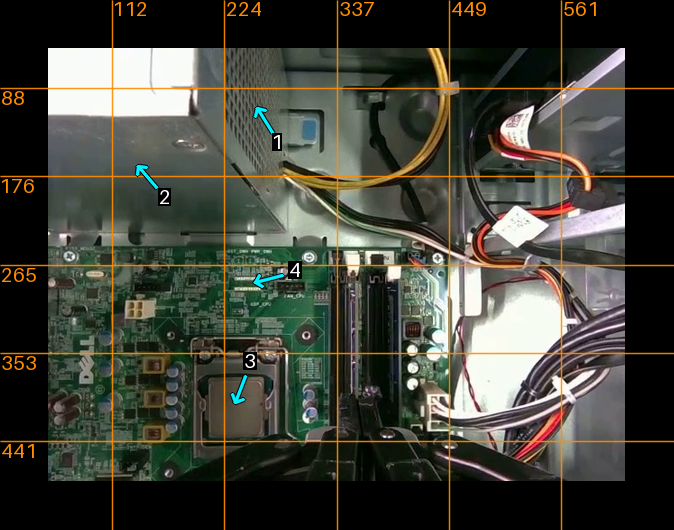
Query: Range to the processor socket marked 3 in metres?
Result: 0.191
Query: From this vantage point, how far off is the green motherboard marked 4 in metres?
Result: 0.200
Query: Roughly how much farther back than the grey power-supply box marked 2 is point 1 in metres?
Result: 0.032
